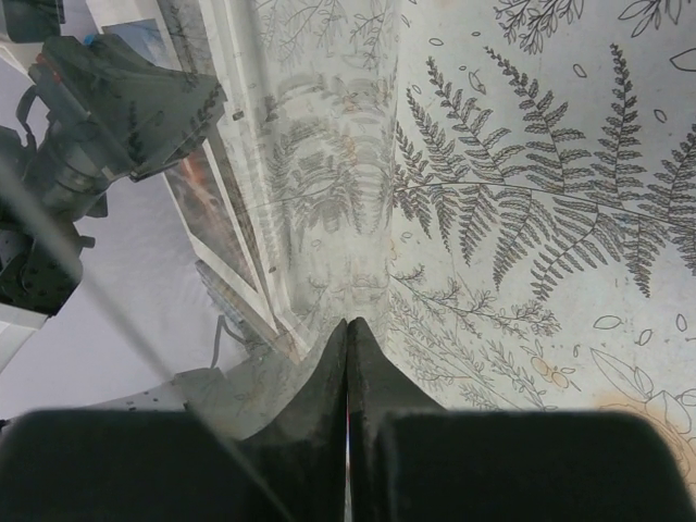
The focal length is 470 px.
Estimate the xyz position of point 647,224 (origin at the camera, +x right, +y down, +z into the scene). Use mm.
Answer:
(90, -11, 140)

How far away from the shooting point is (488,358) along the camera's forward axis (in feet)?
0.796

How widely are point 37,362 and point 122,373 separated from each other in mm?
148

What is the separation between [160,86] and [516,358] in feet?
0.944

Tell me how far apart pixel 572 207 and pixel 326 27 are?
143mm

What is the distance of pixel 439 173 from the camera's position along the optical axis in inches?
8.15

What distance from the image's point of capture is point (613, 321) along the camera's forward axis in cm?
16.7

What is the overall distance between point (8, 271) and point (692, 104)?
0.445 m

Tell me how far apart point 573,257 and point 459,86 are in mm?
75

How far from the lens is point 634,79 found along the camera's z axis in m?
0.125

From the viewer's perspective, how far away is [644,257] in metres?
0.146

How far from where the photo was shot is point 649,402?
0.170m

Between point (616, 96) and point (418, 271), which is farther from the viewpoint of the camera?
point (418, 271)

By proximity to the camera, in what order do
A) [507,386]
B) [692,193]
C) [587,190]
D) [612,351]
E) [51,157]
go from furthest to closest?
[51,157] → [507,386] → [612,351] → [587,190] → [692,193]

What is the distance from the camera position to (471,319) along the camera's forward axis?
0.239 meters

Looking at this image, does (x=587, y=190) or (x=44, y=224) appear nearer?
(x=587, y=190)

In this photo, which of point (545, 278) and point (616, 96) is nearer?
point (616, 96)

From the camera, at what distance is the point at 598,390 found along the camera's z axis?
0.188m

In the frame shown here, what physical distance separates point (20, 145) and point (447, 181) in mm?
326

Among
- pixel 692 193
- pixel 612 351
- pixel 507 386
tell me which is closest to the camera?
pixel 692 193

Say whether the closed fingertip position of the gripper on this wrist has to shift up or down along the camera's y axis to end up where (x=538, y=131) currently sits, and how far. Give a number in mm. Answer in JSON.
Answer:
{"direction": "up", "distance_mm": 63}

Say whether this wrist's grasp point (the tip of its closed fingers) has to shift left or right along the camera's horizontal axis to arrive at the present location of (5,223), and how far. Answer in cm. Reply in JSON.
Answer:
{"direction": "left", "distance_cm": 26.6}

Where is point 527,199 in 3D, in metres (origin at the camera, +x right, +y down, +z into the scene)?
(0.067, -0.023, 0.174)

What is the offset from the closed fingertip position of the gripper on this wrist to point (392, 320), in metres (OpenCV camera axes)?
(0.030, 0.020, 0.166)

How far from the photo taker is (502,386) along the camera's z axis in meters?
0.243

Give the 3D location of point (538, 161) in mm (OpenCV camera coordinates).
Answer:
(66, -34, 162)

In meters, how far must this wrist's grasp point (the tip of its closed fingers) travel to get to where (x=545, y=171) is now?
0.086
